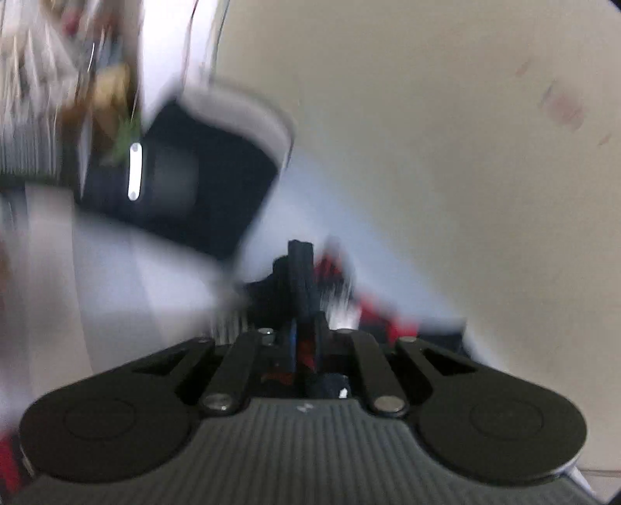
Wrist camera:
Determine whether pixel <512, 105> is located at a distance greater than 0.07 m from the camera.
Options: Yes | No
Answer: Yes
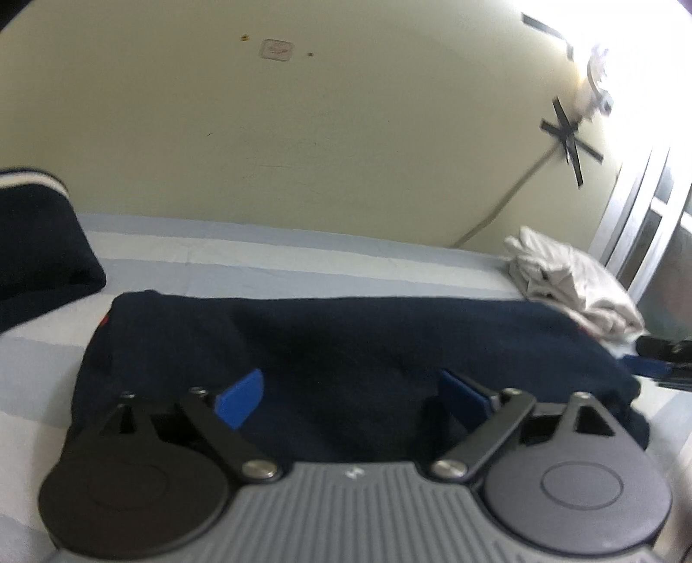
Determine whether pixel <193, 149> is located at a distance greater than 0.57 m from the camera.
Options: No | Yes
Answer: No
